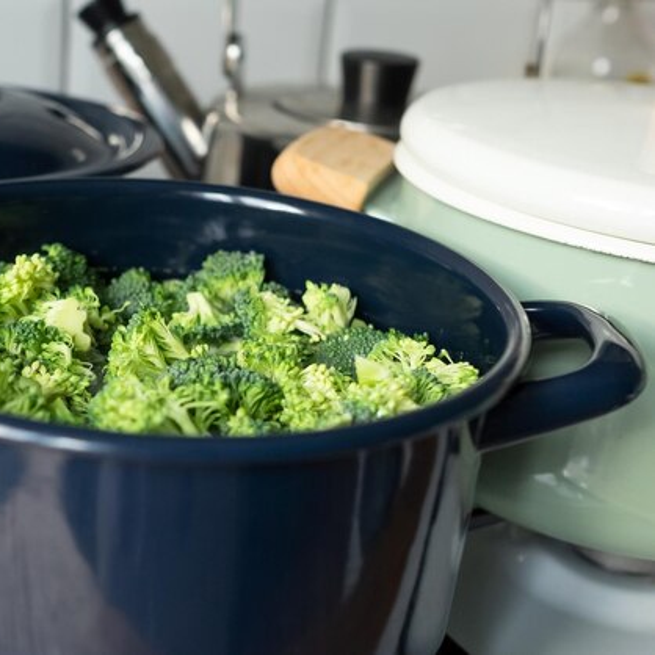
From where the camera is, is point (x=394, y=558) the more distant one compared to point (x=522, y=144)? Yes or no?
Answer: no
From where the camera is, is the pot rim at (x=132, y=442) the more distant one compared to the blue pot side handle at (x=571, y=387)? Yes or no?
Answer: no
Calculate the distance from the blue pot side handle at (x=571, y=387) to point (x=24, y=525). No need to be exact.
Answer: roughly 20 cm
